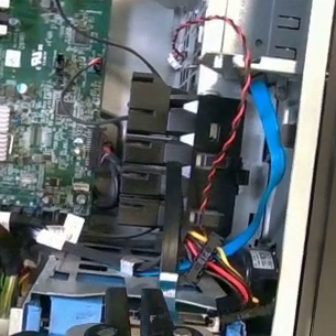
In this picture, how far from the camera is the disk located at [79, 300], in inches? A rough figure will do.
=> The camera is 9 inches from the disk located at [79, 300].
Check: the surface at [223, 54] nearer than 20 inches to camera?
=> Yes.
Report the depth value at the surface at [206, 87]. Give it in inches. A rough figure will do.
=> Depth: 11 inches.
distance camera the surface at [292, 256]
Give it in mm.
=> Depth: 219 millimeters.
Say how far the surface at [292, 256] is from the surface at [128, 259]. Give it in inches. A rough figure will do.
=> Approximately 4 inches.
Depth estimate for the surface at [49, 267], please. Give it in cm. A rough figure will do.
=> That's 26 centimeters.
